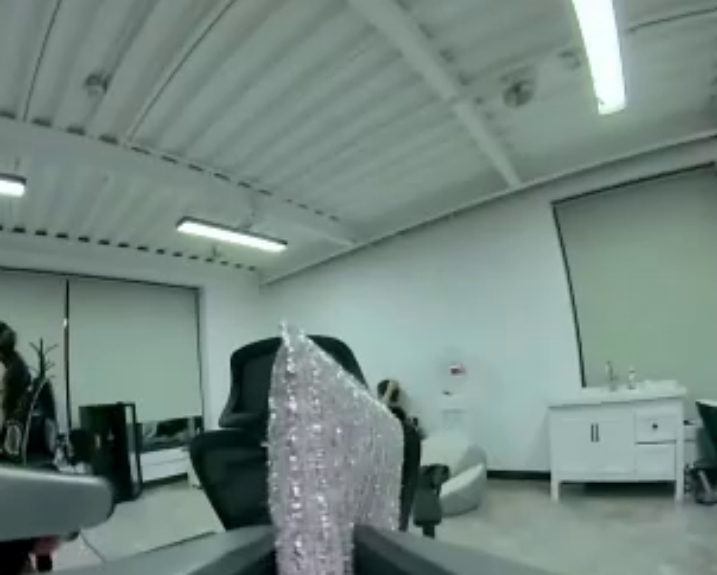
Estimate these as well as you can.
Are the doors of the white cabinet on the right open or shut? Shut
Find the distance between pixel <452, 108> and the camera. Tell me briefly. Close to 2.15 m.
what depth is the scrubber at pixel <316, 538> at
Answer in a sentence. The scrubber at pixel <316, 538> sits about 0.07 m away.
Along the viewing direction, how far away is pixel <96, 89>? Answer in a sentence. It's about 1.64 m away.
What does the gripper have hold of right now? A sparkly, silvery-pink textured item
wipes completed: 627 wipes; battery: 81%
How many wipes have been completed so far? 627 wipes
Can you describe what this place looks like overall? It is an indoor room with pale walls, a ridged white ceiling and long bright light fixtures. A black office chair stands near the middle, with a white cabinet off to the right and large covered windows on two sides. In the foreground, a sparkly pale item sits between the gripper's jaws.
